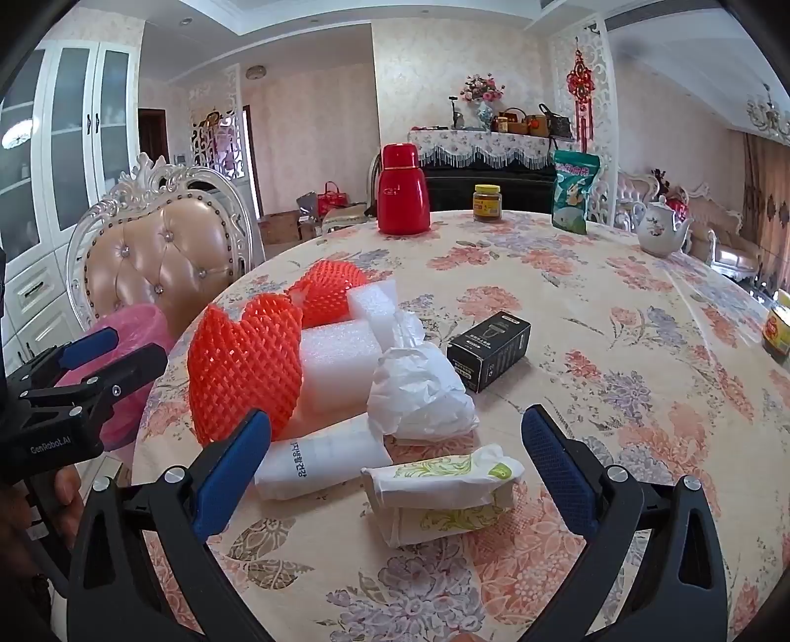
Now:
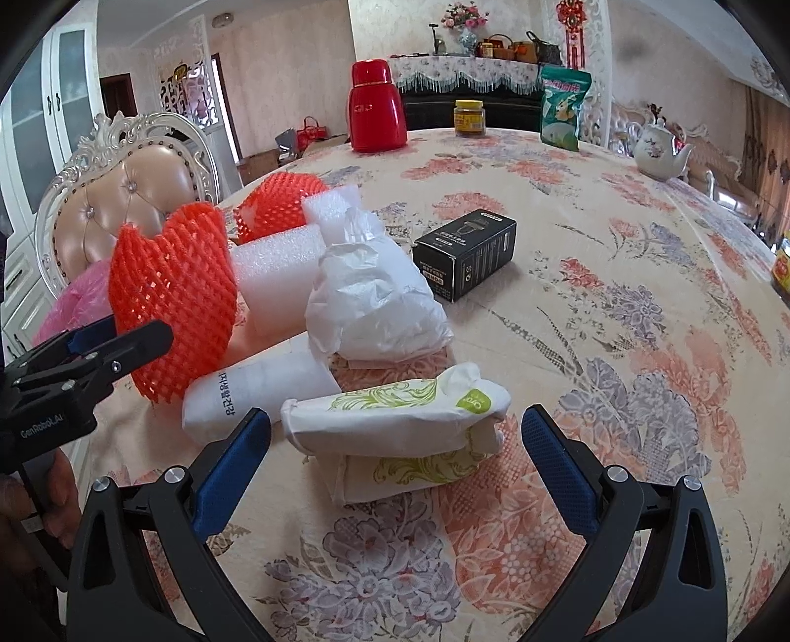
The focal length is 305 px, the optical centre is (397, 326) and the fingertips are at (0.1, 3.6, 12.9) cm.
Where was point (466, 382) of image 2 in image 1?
[493, 458]
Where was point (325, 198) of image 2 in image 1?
[368, 293]
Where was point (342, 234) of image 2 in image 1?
[391, 333]
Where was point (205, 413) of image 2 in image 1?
[276, 474]
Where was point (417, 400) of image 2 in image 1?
[458, 470]
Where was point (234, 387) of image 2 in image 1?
[306, 455]
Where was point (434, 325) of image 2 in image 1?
[466, 414]
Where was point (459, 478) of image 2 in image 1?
[483, 527]
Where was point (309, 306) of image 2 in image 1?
[371, 397]
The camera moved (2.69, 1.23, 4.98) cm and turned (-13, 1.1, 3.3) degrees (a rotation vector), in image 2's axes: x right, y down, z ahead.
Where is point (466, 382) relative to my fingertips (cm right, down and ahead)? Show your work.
Match in image 1: (493, 458)
Lens distortion: too large to triangulate
Depth ≈ 12.1 cm
Right of the camera = (x - centre x) * depth / focal length = (466 - 397) * 12.1 / 305 = 2.7 cm
Down from the camera = (y - centre y) * depth / focal length = (382 - 326) * 12.1 / 305 = 2.2 cm
From the fingertips = (right, down, depth) - fingertips = (2.7, 2.2, 12.1) - (0.1, 3.6, 12.9) = (2.6, -1.4, -0.8) cm
Between the fingers? maybe
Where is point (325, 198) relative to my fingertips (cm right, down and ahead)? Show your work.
Match in image 1: (368, 293)
Lens distortion: too large to triangulate
Depth ≈ 26.6 cm
Right of the camera ≈ -6.8 cm
Down from the camera ≈ -12.1 cm
From the fingertips = (right, down, depth) - fingertips = (-6.8, -12.1, 26.6) - (0.1, 3.6, 12.9) = (-6.9, -15.7, 13.7) cm
Between the fingers? no
